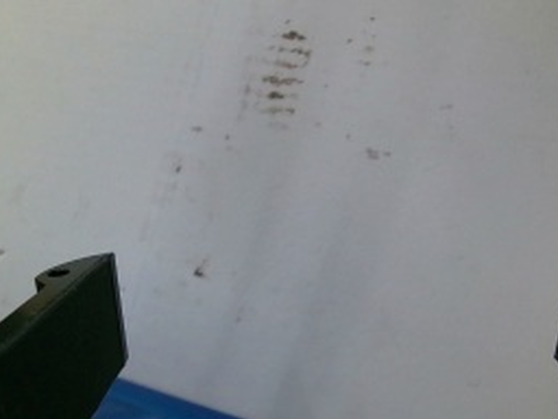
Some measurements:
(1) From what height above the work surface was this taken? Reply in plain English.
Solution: The camera is 31.9 cm above the work surface.
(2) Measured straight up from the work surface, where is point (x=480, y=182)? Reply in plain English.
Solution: Measured up from the work surface, point (x=480, y=182) is at 0.0 cm.
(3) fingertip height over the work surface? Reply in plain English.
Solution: The tool tip's height over the work surface is 20.5 cm.
